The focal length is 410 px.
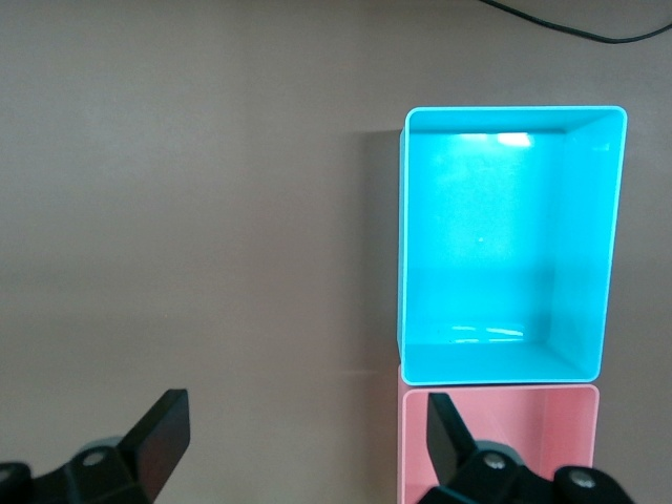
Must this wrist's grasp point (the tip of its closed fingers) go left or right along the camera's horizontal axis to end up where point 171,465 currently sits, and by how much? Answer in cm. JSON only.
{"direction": "left", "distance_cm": 4.5}

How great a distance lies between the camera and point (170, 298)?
0.570 metres

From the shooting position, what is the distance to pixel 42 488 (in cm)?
10.1

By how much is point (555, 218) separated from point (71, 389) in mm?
734

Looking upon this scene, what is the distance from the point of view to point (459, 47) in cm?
51.6

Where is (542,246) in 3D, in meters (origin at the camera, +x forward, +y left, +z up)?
(0.561, -0.282, 0.010)

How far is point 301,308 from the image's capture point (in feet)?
1.879

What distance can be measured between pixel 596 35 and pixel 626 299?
358 millimetres

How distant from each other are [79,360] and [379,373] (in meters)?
0.436

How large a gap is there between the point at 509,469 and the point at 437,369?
435 mm

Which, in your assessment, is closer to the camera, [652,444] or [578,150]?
[578,150]

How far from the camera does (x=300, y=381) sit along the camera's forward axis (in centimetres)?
59.1

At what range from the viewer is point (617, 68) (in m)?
0.521

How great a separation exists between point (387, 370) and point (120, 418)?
15.89 inches

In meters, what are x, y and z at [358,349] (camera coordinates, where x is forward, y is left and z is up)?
(0.583, -0.029, -0.137)

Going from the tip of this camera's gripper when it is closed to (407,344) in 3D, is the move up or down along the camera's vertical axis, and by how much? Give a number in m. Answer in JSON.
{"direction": "down", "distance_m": 0.071}

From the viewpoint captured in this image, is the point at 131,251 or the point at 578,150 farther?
the point at 131,251

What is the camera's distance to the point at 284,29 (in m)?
0.512

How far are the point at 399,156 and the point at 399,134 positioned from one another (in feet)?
0.093

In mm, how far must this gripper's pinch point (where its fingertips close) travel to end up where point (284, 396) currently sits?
461

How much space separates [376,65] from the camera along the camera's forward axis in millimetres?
519

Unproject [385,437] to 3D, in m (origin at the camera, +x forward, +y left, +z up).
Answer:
(0.606, -0.071, -0.275)

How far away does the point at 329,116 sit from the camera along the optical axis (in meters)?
0.530

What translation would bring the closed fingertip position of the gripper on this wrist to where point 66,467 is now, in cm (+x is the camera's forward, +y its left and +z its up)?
(-6.0, 6.0, 0.4)

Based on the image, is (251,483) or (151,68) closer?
(151,68)
